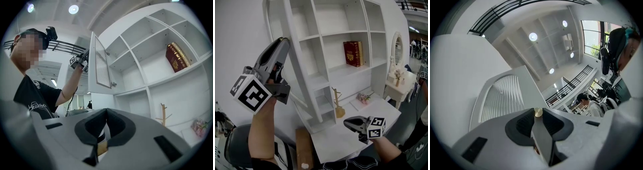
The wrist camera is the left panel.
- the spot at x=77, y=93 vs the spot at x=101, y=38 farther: spot at x=77, y=93
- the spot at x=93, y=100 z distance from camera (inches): 52.9
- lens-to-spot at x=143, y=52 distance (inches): 14.2
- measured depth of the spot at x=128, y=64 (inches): 21.2
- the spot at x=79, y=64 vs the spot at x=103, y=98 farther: spot at x=103, y=98
